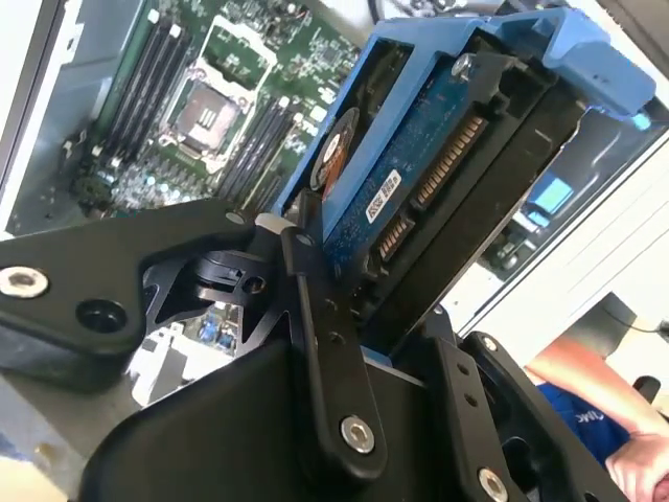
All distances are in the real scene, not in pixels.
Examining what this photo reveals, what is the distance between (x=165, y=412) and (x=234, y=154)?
1.393ft

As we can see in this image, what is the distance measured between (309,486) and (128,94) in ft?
1.499

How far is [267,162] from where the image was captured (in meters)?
0.461

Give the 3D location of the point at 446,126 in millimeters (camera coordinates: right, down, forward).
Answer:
(26, -30, 96)

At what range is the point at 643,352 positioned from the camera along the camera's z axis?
1.110 meters

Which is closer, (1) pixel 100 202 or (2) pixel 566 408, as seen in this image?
(1) pixel 100 202

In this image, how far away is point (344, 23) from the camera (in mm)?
405

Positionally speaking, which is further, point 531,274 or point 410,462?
point 531,274

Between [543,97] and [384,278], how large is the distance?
5.3 centimetres

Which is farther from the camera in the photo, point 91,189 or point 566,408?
point 566,408

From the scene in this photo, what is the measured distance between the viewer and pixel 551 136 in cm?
8.5

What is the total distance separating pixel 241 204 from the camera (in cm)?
48.2

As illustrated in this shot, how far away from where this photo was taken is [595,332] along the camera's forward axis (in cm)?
104.1

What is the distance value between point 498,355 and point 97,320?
3.78 inches

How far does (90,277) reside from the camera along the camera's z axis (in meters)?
0.068

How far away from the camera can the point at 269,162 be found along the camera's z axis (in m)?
0.461

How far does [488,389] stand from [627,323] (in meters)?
0.973

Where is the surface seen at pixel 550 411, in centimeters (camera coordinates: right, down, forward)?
(5.2, 3.8, 9.8)

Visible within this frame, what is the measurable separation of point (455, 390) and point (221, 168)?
0.425m

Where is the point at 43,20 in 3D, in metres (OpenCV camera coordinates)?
(-0.182, -0.146, 0.255)

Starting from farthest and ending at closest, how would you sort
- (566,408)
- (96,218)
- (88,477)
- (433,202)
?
1. (566,408)
2. (96,218)
3. (433,202)
4. (88,477)

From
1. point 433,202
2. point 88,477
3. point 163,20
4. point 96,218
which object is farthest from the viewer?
point 96,218

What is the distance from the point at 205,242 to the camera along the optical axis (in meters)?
0.092
